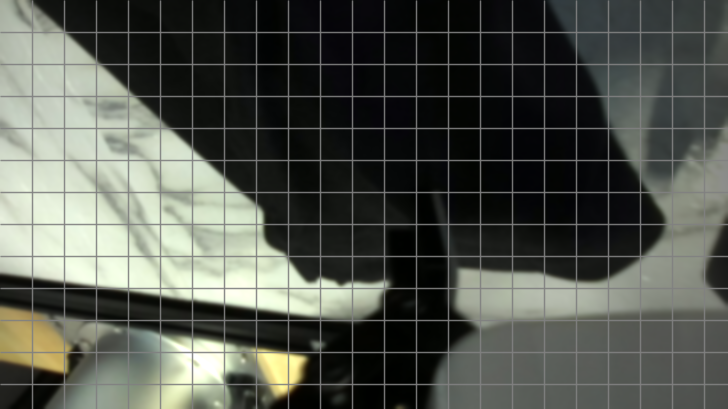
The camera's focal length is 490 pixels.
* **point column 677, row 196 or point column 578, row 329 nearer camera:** point column 578, row 329
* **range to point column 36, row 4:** 19.1 cm
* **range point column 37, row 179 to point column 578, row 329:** 29.1 cm
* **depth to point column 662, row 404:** 6.3 cm
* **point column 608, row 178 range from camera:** 15.9 cm
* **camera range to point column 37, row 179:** 27.3 cm
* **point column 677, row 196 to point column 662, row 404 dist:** 13.3 cm
